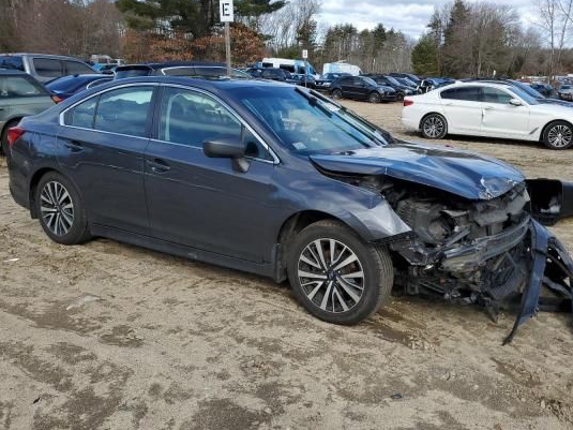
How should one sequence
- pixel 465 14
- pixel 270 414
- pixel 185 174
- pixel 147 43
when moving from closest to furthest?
pixel 270 414
pixel 185 174
pixel 147 43
pixel 465 14

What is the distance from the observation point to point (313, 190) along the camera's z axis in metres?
3.80

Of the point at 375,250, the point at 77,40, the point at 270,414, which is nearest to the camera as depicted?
the point at 270,414

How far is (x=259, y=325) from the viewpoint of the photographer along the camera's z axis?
3880 millimetres

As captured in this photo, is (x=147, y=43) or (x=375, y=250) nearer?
(x=375, y=250)

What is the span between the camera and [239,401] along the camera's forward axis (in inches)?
119

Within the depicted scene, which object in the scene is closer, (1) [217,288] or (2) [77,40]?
(1) [217,288]

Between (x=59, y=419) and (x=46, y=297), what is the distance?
172cm

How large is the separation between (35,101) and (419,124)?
30.0ft

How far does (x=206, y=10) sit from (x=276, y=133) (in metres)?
35.7

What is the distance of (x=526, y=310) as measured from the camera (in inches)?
144

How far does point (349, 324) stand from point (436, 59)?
7387 centimetres

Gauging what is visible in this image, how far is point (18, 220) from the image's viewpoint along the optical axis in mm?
6518

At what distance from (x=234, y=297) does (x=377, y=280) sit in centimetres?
126

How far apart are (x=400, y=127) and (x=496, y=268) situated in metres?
14.3

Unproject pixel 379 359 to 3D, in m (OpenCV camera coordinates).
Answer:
(0.58, 0.90, 3.44)

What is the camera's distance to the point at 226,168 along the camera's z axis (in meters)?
4.16

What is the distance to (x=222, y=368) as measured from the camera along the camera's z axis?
3.35 metres

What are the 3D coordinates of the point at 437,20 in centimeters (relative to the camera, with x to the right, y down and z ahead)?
(2147, -2756, 7764)

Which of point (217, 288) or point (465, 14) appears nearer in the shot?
point (217, 288)

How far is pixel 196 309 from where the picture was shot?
4.13 meters

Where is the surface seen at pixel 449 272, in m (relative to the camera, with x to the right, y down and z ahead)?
(1.08, 0.38, 3.62)

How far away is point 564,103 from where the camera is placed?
1391cm
